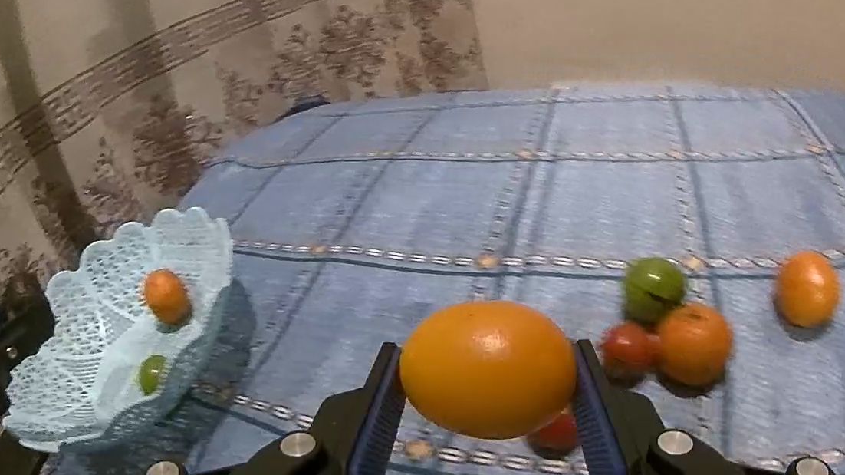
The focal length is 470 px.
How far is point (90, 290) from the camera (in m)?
0.278
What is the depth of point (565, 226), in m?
0.307
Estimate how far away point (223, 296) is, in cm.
22.6
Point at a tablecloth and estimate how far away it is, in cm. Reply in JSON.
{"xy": [721, 203], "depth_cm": 29.5}
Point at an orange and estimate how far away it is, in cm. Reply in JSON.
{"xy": [489, 370], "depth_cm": 9.9}
